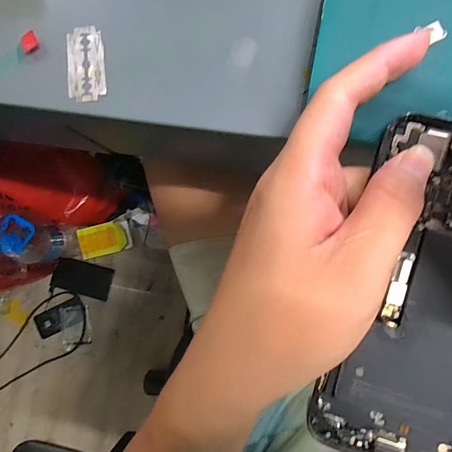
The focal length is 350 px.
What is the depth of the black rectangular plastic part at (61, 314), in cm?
95.1
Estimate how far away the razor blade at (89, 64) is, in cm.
19.7
